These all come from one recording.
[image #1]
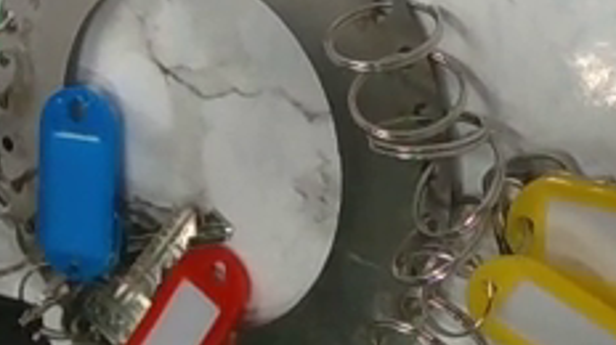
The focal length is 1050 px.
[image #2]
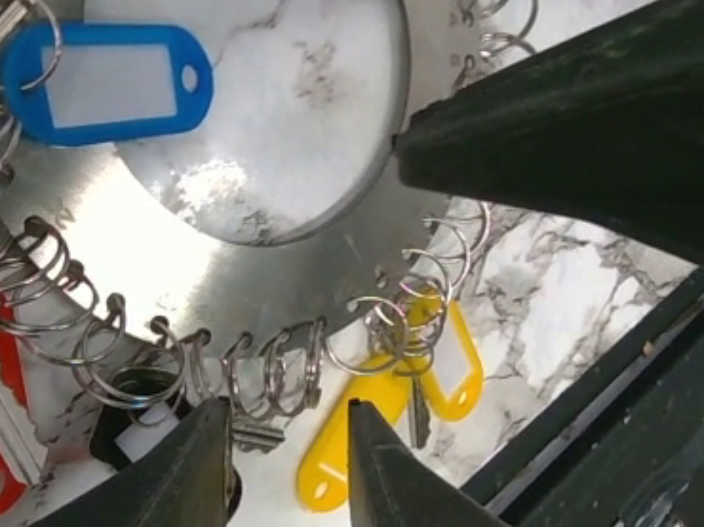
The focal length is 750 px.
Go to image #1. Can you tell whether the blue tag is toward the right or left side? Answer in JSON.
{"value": "left"}

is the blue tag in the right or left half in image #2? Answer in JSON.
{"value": "left"}

